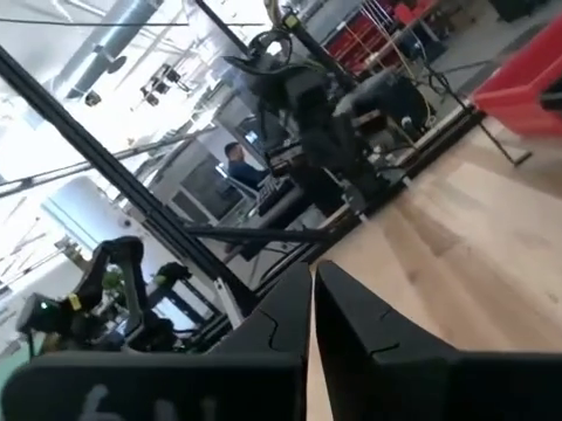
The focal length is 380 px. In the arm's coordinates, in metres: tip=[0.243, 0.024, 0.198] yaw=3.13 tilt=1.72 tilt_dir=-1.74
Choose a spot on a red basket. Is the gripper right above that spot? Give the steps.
Red basket: pixel (508, 95)
Spot straight below the gripper: below the image
Error right in the image ≈ 0.227 m
Error up in the image ≈ 0.287 m
Image right, in the arm's axes = (cos(yaw), sin(yaw)) = (cos(3.13), sin(3.13)) = (-1.000, 0.012)
Image up, in the arm's axes = (-sin(yaw), cos(yaw)) = (-0.012, -1.000)
Move = error right · image right + error up · image up = 0.227 · (-1.000, 0.012) + 0.287 · (-0.012, -1.000) = (-0.230, -0.284) m
Goal = tip + move = (0.243, 0.024) + (-0.230, -0.284) = (0.013, -0.260) m
Distance to move = √((-0.230)² + (-0.284)²) = 0.365 m
Lined up (within 0.02 m)? 0.365 ≥ 0.02, so no
